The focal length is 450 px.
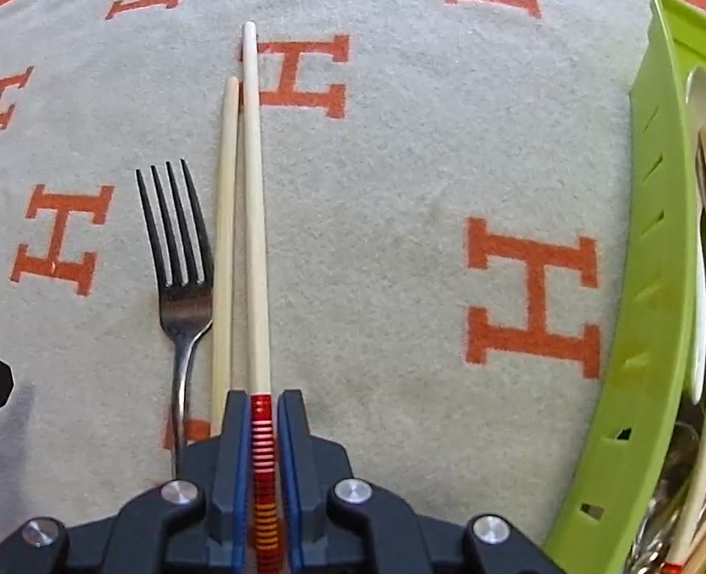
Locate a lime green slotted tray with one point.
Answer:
(658,236)

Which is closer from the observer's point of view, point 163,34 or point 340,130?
point 340,130

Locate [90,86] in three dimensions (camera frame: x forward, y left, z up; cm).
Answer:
(17.0, 11.9, 9.7)

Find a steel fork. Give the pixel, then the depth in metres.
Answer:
[179, 281], 0.138 metres

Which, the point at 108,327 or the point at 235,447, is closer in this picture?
the point at 235,447

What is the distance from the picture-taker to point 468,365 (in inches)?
5.03

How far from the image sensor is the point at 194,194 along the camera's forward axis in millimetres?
148

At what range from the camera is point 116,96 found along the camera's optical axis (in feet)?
0.54

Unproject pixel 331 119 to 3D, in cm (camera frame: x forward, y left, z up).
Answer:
(15.3, 0.6, 6.0)

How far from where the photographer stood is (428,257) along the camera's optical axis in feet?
0.45

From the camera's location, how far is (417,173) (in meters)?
0.14

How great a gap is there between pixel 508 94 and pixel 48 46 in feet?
0.79

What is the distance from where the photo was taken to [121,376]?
0.434 ft

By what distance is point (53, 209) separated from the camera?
153 millimetres

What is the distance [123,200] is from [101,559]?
5.14 inches

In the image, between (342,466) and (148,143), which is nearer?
(342,466)

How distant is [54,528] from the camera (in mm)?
57

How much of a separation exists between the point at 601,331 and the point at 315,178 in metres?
0.11

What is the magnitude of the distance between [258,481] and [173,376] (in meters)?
0.05
